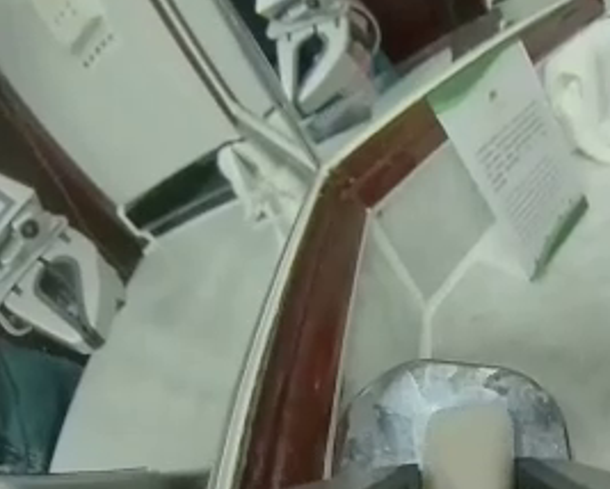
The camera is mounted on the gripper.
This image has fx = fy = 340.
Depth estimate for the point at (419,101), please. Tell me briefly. Estimated at 7.4in.
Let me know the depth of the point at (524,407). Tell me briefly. Roughly 3.9in from the viewpoint.
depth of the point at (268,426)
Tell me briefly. 4.3in or so.
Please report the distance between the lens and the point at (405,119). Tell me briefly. Close to 7.6in.
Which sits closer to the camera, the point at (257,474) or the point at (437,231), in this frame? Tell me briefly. Going with the point at (257,474).
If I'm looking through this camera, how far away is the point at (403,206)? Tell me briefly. About 8.3in.
